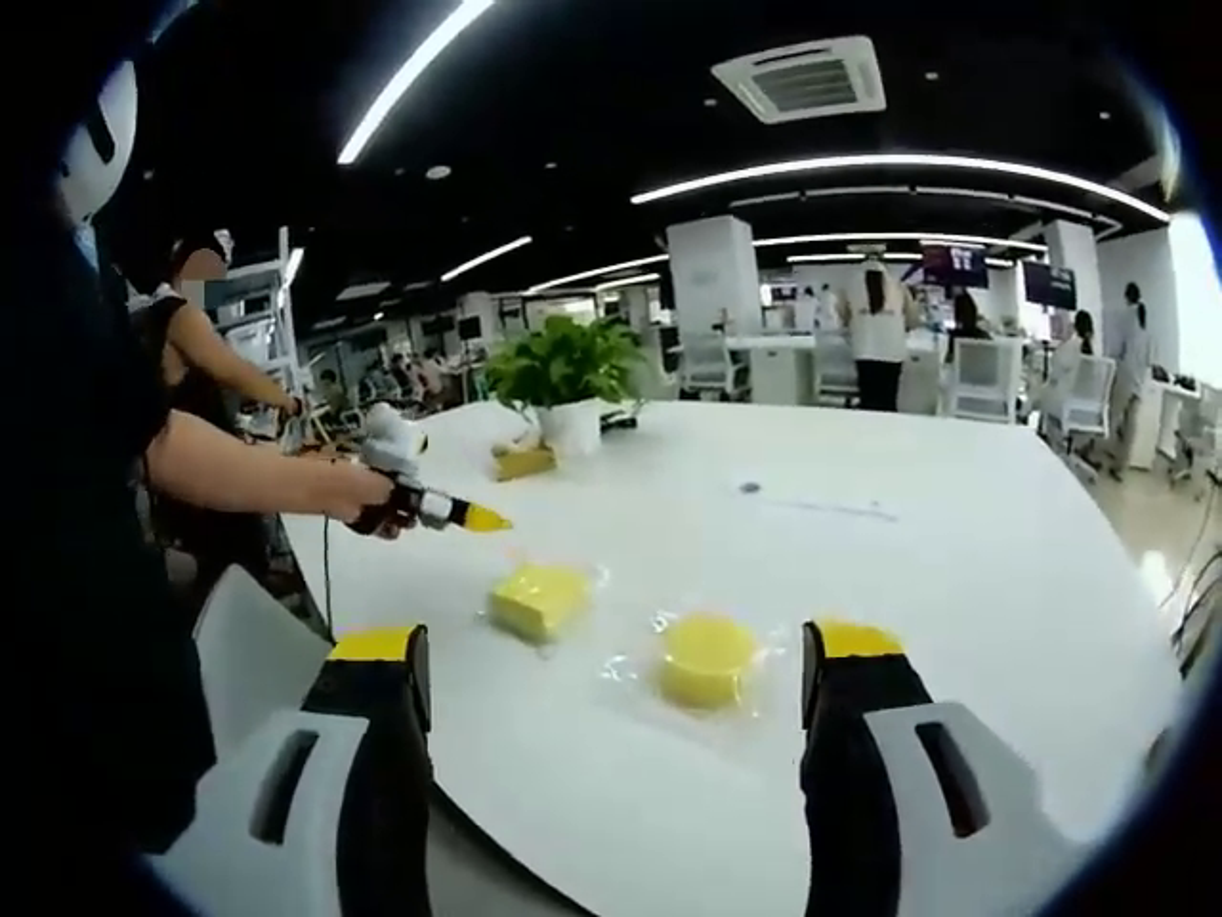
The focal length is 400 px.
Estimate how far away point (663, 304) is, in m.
5.537
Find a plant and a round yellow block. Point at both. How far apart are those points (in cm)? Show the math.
Plant: at (562, 363), depth ~ 81.0 cm
Round yellow block: at (711, 650), depth ~ 28.5 cm
Difference in the image plane ~ 38.3 cm
Depth difference = 81.0 - 28.5 = 52.5 cm
Straight-line distance = sqrt(difference in the image plane**2 + depth difference**2) = sqrt(38.3**2 + 52.5**2) = 65.0 cm
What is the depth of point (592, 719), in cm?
27.5
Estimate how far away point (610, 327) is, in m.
0.886
